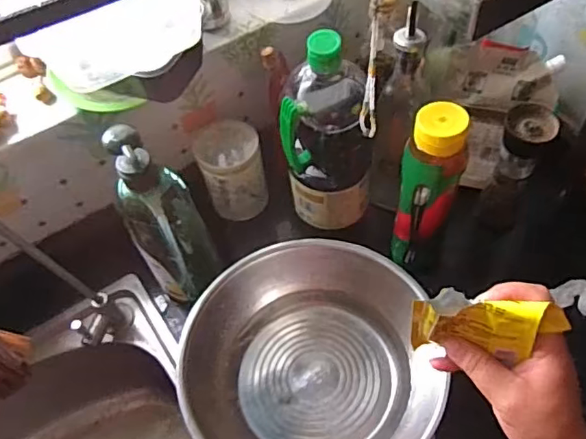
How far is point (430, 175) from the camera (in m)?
0.59
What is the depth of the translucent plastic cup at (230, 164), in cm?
73.0
